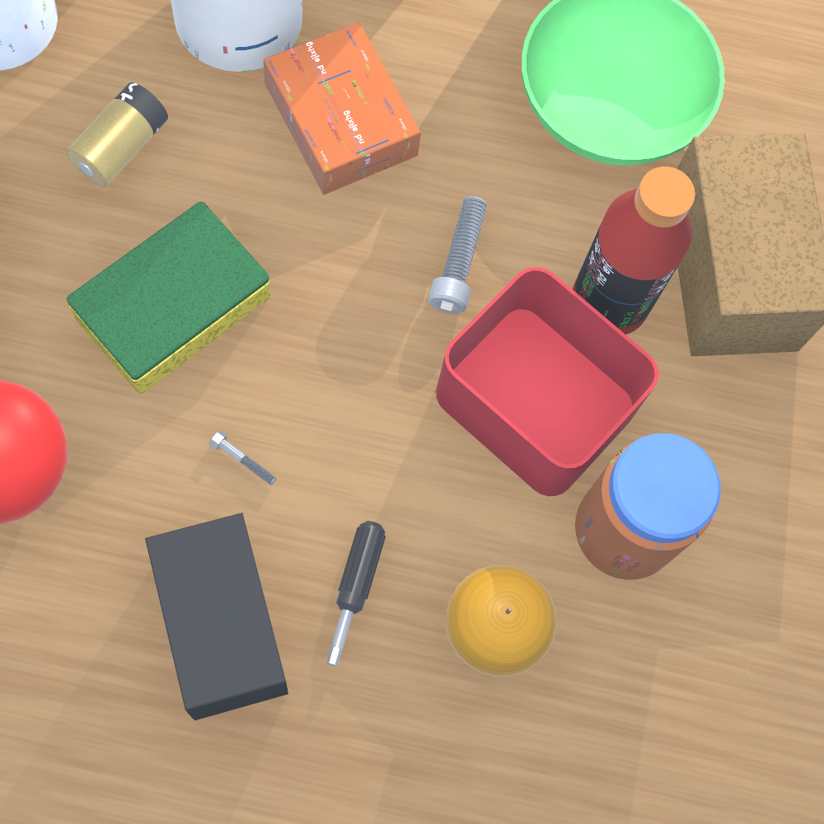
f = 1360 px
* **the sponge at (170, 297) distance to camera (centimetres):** 81.7
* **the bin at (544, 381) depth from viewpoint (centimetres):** 84.6
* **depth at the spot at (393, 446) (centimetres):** 83.0
